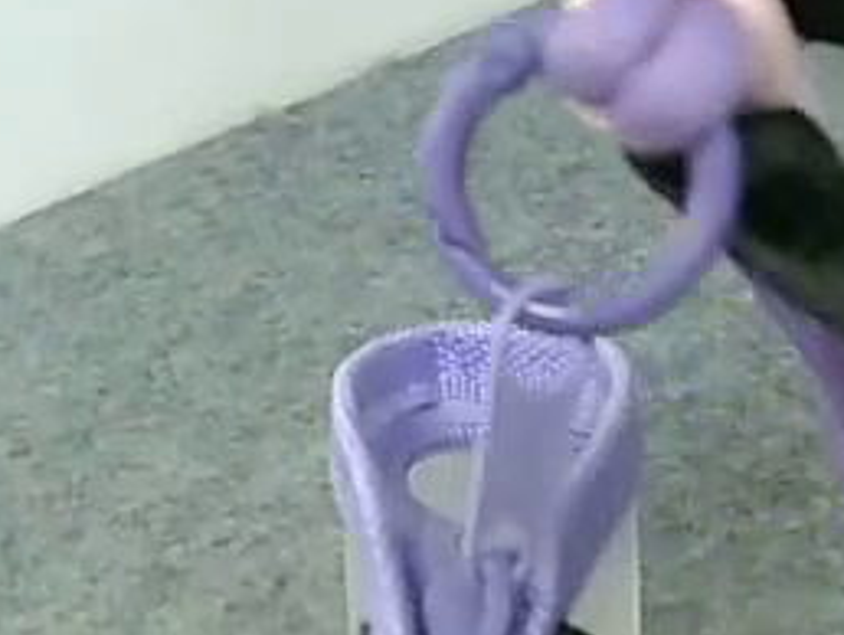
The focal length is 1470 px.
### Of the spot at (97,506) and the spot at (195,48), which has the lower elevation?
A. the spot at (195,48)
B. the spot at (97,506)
B

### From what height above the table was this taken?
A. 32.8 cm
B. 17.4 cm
A

